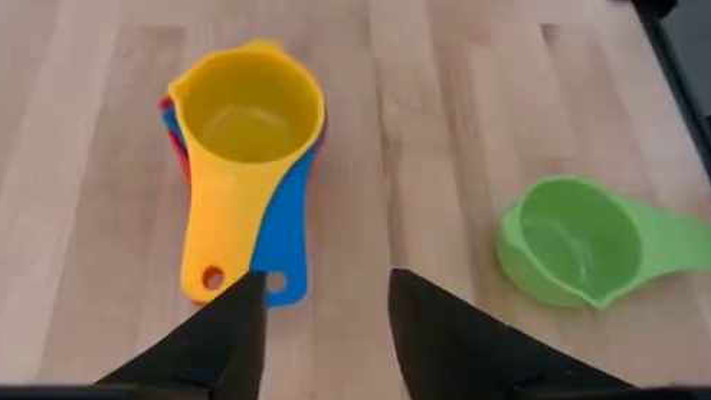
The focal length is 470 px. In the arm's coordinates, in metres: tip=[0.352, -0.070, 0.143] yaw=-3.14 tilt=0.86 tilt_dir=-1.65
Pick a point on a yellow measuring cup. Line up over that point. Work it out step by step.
Yellow measuring cup: at (246, 97)
Where the gripper would land: (280, 395)
Offset right in the image ≈ -0.025 m
Offset up in the image ≈ 0.162 m
Image right, in the arm's axes = (cos(yaw), sin(yaw)) = (cos(-3.14), sin(-3.14)) = (-1.000, -0.002)
Image up, in the arm's axes = (-sin(yaw), cos(yaw)) = (0.002, -1.000)
Move = offset right × image right + offset up × image up = -0.025 × (-1.000, -0.002) + 0.162 × (0.002, -1.000) = (0.025, -0.162) m
Target = tip + move = (0.352, -0.070) + (0.025, -0.162) = (0.377, -0.232) m
Length of the move = √(0.025² + (-0.162)²) = 0.164 m
Already lined up (within 0.02 m)? 0.164 ≥ 0.02, so no
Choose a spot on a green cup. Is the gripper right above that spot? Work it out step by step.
Green cup: at (589, 242)
Where the gripper would land: (280, 395)
Offset right in the image ≈ 0.182 m
Offset up in the image ≈ 0.086 m
Image right, in the arm's axes = (cos(yaw), sin(yaw)) = (cos(-3.14), sin(-3.14)) = (-1.000, -0.002)
Image up, in the arm's axes = (-sin(yaw), cos(yaw)) = (0.002, -1.000)
Move = offset right × image right + offset up × image up = 0.182 × (-1.000, -0.002) + 0.086 × (0.002, -1.000) = (-0.182, -0.086) m
Target = tip + move = (0.352, -0.070) + (-0.182, -0.086) = (0.170, -0.156) m
Length of the move = √((-0.182)² + (-0.086)²) = 0.201 m
Lined up (within 0.02 m)? 0.201 ≥ 0.02, so no
